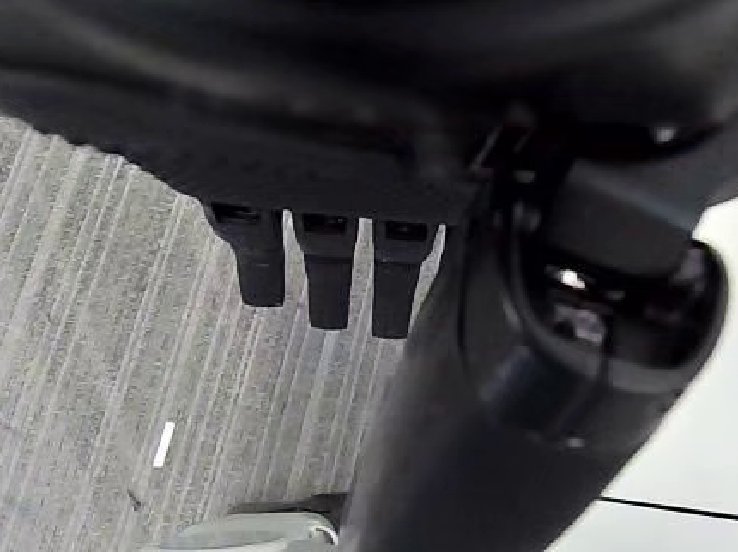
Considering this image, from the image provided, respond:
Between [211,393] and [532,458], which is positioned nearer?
[532,458]

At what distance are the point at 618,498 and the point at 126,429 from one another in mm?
498

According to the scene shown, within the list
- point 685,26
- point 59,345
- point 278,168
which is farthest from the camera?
point 59,345

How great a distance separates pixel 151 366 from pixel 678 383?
1.920 ft

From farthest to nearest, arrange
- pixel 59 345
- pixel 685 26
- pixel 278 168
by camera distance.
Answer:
pixel 59 345, pixel 278 168, pixel 685 26

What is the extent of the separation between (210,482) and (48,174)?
0.368 metres

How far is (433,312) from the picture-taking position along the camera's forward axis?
6.2 centimetres

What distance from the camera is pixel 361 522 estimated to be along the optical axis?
2.96 inches

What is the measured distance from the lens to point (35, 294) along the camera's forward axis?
0.567 metres

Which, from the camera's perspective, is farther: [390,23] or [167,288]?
[167,288]

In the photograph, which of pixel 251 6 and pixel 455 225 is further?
pixel 455 225

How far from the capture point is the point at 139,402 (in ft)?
1.832

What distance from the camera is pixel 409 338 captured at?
2.72 inches

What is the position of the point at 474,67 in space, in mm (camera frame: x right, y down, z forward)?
(9, -18, 48)

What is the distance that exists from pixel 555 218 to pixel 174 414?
0.578 meters

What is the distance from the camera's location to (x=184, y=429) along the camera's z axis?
56.1cm

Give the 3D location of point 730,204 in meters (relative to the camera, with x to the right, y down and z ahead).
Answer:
(0.287, -0.057, 0.399)

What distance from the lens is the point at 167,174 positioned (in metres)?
0.071

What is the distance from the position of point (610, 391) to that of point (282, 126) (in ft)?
0.136

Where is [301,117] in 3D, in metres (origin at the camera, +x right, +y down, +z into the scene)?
(-0.006, -0.015, 0.054)

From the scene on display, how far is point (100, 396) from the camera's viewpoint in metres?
0.555

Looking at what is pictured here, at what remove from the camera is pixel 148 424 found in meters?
0.557

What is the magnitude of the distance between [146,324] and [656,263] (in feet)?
1.924
